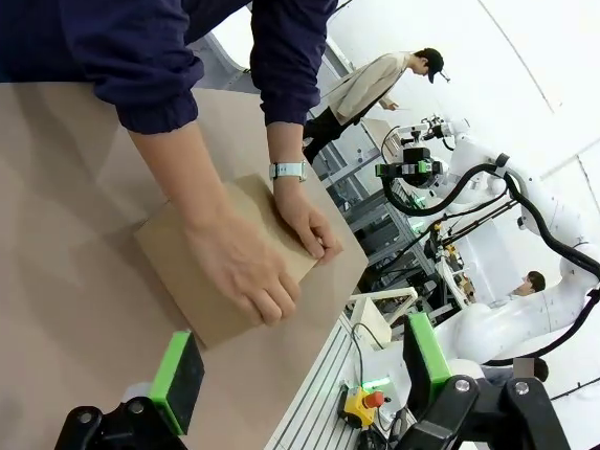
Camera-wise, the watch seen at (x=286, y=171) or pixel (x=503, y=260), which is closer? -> The watch seen at (x=286, y=171).
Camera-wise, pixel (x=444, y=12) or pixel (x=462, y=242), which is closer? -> Pixel (x=462, y=242).
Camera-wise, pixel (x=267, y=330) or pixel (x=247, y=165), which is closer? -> Pixel (x=267, y=330).
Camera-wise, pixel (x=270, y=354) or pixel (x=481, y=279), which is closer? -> Pixel (x=270, y=354).
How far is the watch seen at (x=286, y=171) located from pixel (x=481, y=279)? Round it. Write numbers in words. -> Eight feet.
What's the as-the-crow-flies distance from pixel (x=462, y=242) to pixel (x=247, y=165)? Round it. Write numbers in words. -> Eight feet.
